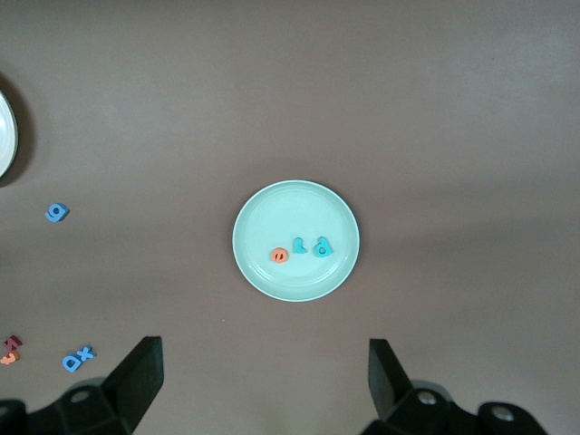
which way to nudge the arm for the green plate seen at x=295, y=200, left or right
right
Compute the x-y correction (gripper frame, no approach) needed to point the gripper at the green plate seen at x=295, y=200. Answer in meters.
0.020 to the right and 0.043 up
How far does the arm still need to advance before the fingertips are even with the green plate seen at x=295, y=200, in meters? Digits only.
0.397
